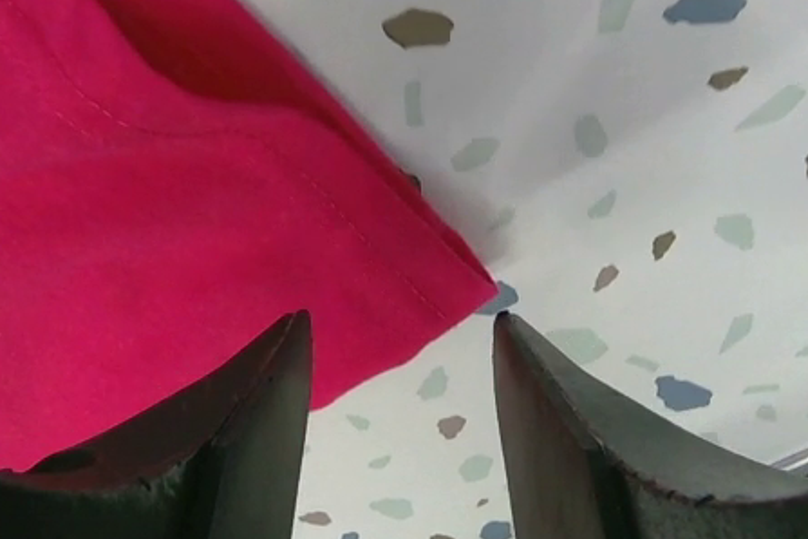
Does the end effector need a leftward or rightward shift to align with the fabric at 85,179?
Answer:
Left.
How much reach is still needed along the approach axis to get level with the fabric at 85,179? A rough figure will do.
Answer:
0.03 meters.
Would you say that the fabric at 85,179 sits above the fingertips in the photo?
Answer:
Yes.
